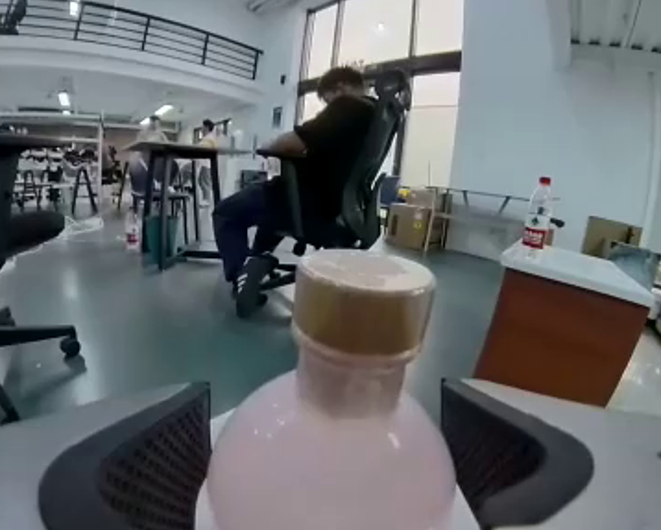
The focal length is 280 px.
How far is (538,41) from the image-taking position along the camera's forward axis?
2.306m

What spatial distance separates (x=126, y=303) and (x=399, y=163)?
13.664 feet

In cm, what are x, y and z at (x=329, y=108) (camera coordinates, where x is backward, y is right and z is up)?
(-111.6, -0.5, 68.6)

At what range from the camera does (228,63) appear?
16.826ft

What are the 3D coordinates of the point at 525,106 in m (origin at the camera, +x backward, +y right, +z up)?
(-2.634, 2.328, 1.874)

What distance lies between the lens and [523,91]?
2.603 m

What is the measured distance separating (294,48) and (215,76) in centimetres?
178.5

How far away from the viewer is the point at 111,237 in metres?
2.220

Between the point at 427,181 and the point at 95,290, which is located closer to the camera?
the point at 95,290

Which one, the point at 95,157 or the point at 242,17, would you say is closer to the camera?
the point at 95,157

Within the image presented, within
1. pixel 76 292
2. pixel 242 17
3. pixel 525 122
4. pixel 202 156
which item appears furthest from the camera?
pixel 242 17

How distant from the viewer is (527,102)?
8.545 feet

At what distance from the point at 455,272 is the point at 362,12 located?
512.7cm

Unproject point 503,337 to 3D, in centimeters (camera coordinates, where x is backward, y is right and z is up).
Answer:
(-72.7, 49.8, -21.4)

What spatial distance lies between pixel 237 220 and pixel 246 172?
5354 mm

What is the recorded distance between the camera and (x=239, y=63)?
5.306 m

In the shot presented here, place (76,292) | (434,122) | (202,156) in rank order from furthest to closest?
(434,122)
(202,156)
(76,292)

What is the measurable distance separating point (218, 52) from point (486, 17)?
5215mm

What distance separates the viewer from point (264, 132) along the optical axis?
5.858 m

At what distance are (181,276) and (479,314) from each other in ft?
5.866

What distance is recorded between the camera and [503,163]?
2951mm

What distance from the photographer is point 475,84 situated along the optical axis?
2.960m

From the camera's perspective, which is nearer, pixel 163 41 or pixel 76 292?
pixel 76 292
